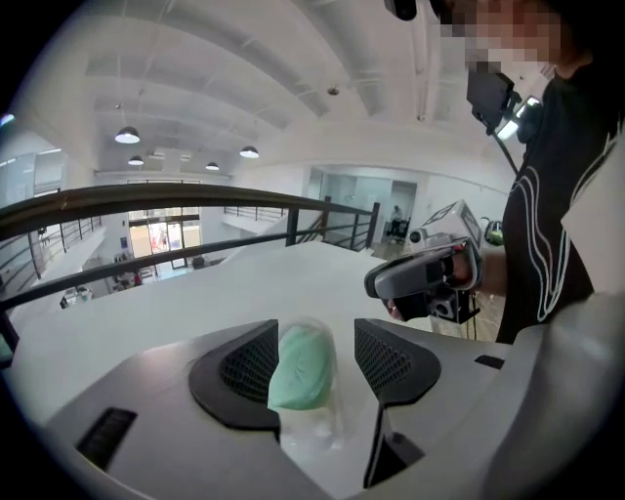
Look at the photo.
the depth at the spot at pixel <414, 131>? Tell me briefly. I'd say 9.6 feet.
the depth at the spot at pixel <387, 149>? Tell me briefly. I'd say 11.4 feet.
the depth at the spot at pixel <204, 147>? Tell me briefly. I'd say 17.2 feet.
